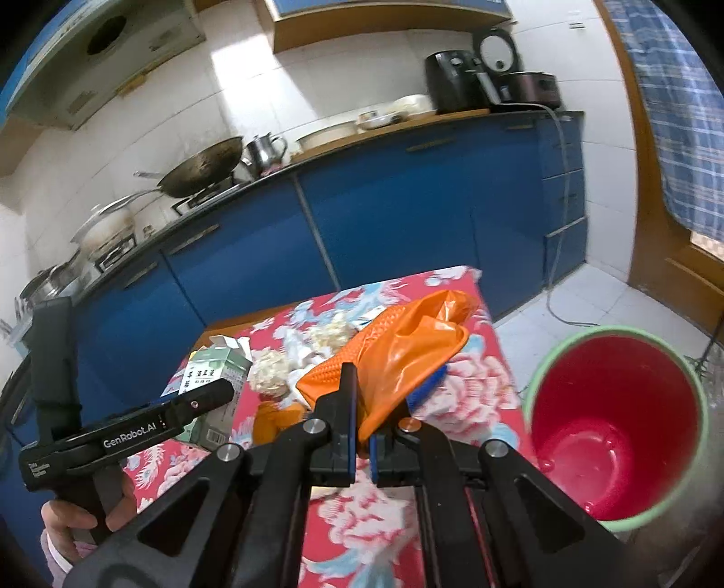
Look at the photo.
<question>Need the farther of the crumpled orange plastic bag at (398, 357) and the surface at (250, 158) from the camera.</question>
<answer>the surface at (250, 158)</answer>
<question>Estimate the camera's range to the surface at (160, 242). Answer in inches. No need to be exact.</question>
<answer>22 inches</answer>
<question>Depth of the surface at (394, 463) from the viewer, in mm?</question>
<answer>68 millimetres</answer>
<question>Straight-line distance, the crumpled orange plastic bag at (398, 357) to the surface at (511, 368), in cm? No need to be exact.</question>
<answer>95 centimetres</answer>
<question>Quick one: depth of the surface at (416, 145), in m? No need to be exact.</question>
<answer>0.64 metres</answer>
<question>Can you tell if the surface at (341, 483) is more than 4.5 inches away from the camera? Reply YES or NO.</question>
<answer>NO</answer>
